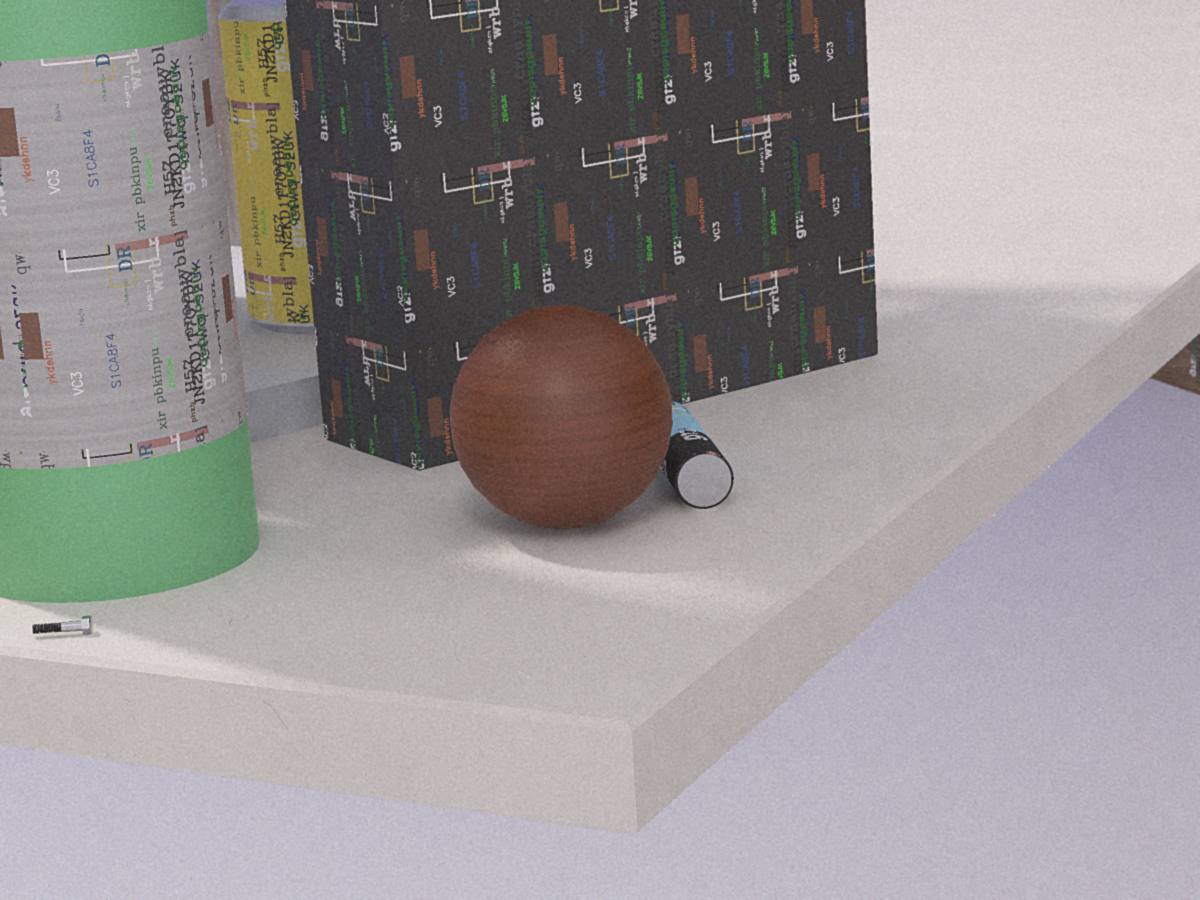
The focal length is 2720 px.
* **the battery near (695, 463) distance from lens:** 824 millimeters
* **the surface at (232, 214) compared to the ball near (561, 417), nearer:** the ball near (561, 417)
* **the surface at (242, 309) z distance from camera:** 1068 millimeters
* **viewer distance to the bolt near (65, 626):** 748 millimeters
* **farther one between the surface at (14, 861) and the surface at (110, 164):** the surface at (14, 861)
